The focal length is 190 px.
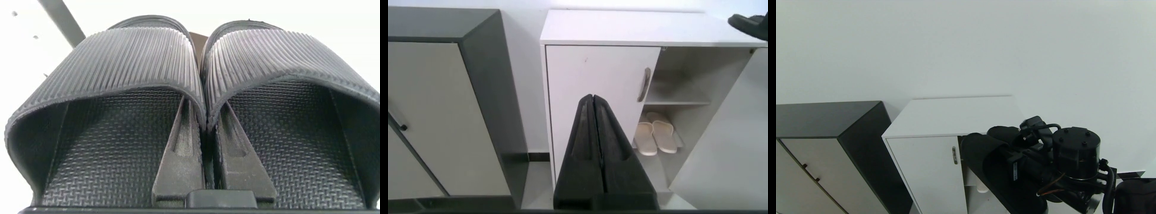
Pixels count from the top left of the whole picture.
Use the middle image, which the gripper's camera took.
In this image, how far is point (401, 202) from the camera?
0.848 m

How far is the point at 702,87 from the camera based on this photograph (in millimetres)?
620

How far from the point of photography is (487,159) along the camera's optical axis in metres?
0.625

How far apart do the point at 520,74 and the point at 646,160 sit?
2.185 ft

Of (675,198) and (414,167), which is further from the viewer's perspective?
(675,198)

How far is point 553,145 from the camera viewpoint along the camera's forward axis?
1.918 feet

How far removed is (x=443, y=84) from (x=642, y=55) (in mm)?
441

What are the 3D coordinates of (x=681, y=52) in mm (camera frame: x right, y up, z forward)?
(380, 206, 701)

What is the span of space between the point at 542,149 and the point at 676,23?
0.799 m

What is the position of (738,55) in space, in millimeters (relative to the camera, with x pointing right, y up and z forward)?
(399, 132, 478)

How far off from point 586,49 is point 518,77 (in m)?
0.423

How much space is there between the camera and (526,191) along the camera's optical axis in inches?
37.83

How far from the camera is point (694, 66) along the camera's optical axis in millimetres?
660

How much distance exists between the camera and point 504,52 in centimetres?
64.1

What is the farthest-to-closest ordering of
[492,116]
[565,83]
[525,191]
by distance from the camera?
[525,191] > [492,116] > [565,83]

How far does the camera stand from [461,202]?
852mm

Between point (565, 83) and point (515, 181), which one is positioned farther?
point (515, 181)
